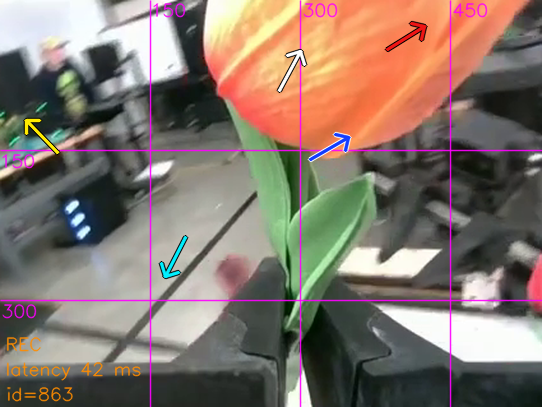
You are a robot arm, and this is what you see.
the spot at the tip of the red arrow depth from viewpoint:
6.6 centimeters.
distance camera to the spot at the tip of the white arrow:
7.0 centimeters.
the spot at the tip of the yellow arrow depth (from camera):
321.3 centimeters.
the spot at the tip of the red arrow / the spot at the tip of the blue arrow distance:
2.2 centimeters.
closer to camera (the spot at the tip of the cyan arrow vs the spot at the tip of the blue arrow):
The spot at the tip of the blue arrow.
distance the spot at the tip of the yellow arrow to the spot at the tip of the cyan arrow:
178.2 centimeters.
